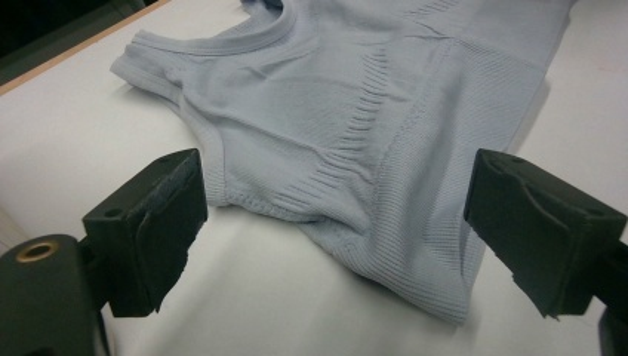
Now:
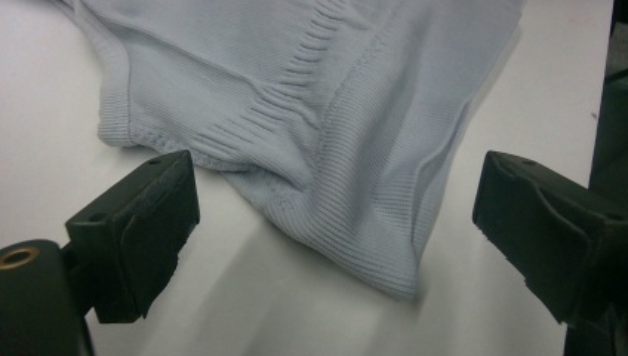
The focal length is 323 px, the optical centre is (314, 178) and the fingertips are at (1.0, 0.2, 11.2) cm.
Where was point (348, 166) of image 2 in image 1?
[400, 212]
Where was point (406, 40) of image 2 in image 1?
[440, 106]
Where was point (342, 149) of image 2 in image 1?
[394, 198]
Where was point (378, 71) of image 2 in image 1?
[418, 134]
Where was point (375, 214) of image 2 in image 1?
[427, 252]
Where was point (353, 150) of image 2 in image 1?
[402, 199]
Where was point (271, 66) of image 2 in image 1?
[331, 136]
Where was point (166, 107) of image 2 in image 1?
[253, 174]
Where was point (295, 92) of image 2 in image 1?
[351, 155]
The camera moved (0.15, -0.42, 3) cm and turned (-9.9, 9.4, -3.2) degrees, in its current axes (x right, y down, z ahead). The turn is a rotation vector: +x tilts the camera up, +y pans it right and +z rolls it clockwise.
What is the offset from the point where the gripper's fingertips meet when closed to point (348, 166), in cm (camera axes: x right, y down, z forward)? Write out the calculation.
Same point in image 1: (400, 212)
Lens distortion: small
With the camera's turn undone = (400, 212) rotated by (9.9, -9.4, 3.2) degrees = (344, 159)
Disparity in y = 159 − 166 = -7 px, too small to triangulate
Depth by eye ≈ 12.2 cm
Right of the camera = (x − centre x) × depth ÷ focal length = (348 − 314) × 12.2 ÷ 323 = 1.3 cm
Down from the camera = (y − centre y) × depth ÷ focal length = (166 − 178) × 12.2 ÷ 323 = -0.5 cm
Offset = (right, down, depth) − fingertips = (1.3, -0.5, 12.2) − (1.0, 0.2, 11.2) = (0.3, -0.7, 1.0) cm
Between the fingers? maybe
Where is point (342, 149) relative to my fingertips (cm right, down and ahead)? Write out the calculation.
Same point in image 1: (394, 198)
Lens distortion: small
With the camera's turn undone = (394, 198) rotated by (9.9, -9.4, 3.2) degrees = (340, 145)
Disparity in y = 145 − 149 = -4 px, too small to triangulate
Depth by eye ≈ 12.5 cm
Right of the camera = (x − centre x) × depth ÷ focal length = (342 − 314) × 12.5 ÷ 323 = 1.1 cm
Down from the camera = (y − centre y) × depth ÷ focal length = (149 − 178) × 12.5 ÷ 323 = -1.1 cm
Offset = (right, down, depth) − fingertips = (1.1, -1.1, 12.5) − (1.0, 0.2, 11.2) = (0.1, -1.3, 1.3) cm
Between the fingers? no
